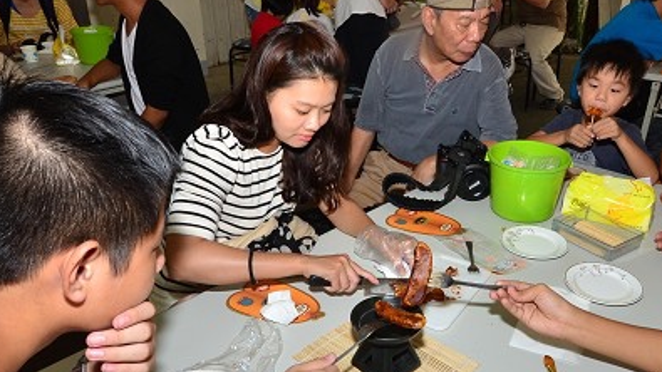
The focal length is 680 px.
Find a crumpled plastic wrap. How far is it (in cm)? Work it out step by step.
Location: (248, 354)
Edges: (180, 371), (280, 342)
Apparent size = √((280 - 180)² + (371 - 342)²) = 104 px
Physical size ≈ 16.1 cm
Depth = focal length × physical size / apparent size = 680 × 16.1 / 104 = 105.3 cm
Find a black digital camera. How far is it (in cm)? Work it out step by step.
Location: (448, 178)
Edges: (387, 200), (485, 160)
Apparent size = √((485 - 387)² + (200 - 160)²) = 106 px
Physical size ≈ 24.6 cm
Depth = focal length × physical size / apparent size = 680 × 24.6 / 106 = 157.8 cm
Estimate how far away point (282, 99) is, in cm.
138.7
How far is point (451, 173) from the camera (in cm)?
157.2
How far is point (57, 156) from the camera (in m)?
0.74
